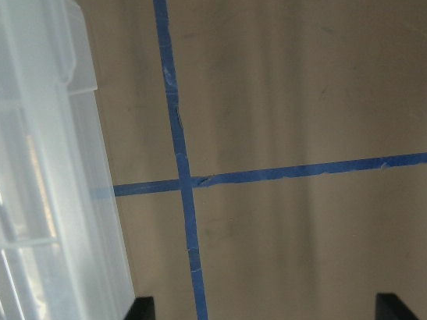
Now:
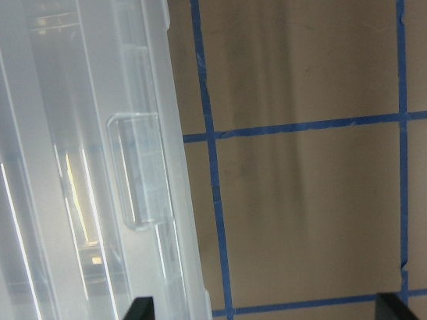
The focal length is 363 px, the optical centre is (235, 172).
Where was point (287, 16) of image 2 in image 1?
[297, 13]
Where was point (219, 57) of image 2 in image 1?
[197, 72]
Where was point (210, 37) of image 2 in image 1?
[183, 43]
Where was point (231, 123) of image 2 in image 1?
[214, 166]
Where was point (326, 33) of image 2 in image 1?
[352, 39]
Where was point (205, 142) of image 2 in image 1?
[178, 191]
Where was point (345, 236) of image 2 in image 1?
[366, 309]
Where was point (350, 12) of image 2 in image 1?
[387, 8]
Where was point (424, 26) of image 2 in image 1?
out of view
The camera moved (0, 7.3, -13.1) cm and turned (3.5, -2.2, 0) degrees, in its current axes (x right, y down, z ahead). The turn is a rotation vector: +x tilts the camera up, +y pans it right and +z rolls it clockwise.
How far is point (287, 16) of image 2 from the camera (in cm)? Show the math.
In image 1: (297, 13)
Lens distortion: small
Without the rotation = (297, 13) rotated by (-3.5, 2.2, 0) degrees = (310, 38)
Shift in x = 310 − 287 = 23 px
Pixels from centre = 310 − 235 = 75 px
Depth = (focal length × move right − pixels from centre × move ahead) / shift = (363 × 0 − 75 × (-13.1)) / 23 = (0 − (-982.5)) / 23 = 982.5 / 23 = 42.7 cm
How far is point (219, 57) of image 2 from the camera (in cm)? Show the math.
In image 1: (197, 72)
Lens distortion: small
Without the rotation = (197, 72) rotated by (-3.5, 2.2, 0) degrees = (211, 96)
Shift in y = 96 − 57 = 39 px
Pixels from centre = 96 − 172 = -76 px
Depth = (focal length × move down − pixels from centre × move ahead) / shift = (363 × 7.3 − (-76) × (-13.1)) / 39 = (2649.9 − 995.6) / 39 = 1654.3 / 39 = 42.4 cm
